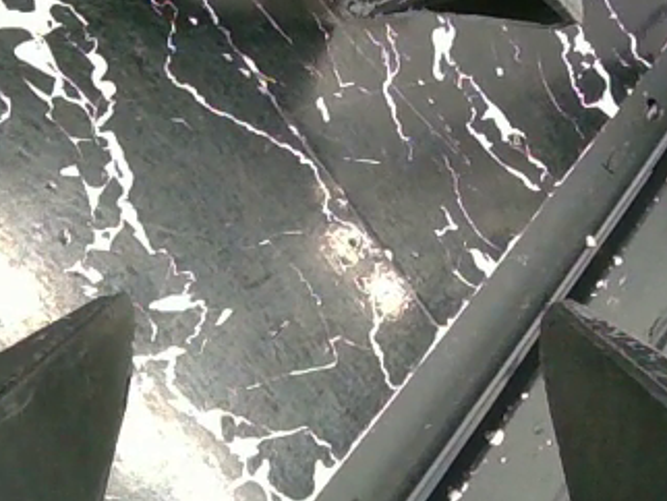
Find the distance between the surface at <549, 216> and the camera.
13.0 inches
In this picture, how far from the camera is the surface at <266, 400>?
9.9 inches
the depth at the surface at <336, 104>?
10.7 inches
